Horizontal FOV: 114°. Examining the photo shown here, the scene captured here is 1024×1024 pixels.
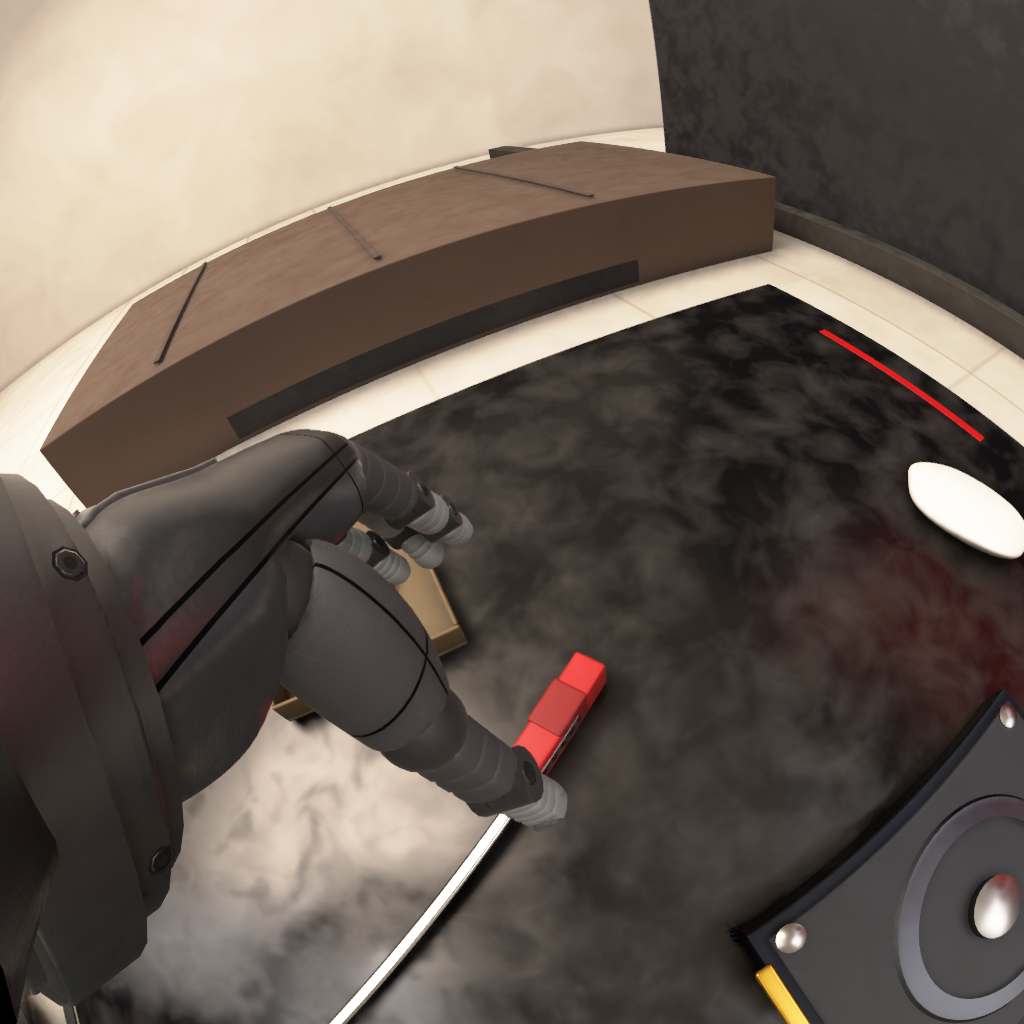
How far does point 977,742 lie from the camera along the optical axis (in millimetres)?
186

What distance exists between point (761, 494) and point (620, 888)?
0.302 meters

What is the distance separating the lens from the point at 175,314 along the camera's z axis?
650mm

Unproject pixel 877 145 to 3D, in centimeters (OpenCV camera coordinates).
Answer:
(59.9, -60.1, 53.5)

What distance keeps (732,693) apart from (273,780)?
0.988ft

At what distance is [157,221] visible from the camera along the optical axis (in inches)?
60.25

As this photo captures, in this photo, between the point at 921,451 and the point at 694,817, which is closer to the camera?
the point at 694,817

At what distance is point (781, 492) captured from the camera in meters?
0.375

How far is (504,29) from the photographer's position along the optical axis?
1.554 metres

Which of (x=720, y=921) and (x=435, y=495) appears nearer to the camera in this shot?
(x=435, y=495)

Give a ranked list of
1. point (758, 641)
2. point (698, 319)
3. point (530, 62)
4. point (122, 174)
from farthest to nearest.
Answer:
point (530, 62)
point (122, 174)
point (698, 319)
point (758, 641)

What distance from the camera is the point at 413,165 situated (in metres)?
1.872

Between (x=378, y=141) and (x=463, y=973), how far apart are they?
2.448 m

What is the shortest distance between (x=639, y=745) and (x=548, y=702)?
0.061 m

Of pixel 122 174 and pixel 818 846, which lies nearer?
pixel 818 846

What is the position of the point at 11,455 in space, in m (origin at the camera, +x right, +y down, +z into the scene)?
(-1.288, -0.145, 0.868)

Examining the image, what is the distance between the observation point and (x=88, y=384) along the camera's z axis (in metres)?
0.553

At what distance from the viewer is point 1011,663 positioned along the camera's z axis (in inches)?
9.03

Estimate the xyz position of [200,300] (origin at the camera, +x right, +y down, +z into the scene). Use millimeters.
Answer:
(-491, -334, 660)

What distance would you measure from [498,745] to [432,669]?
0.028m

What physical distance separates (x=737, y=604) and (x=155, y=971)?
0.483 meters

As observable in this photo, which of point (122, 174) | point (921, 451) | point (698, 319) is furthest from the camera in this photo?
point (122, 174)

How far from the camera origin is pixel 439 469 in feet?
1.519
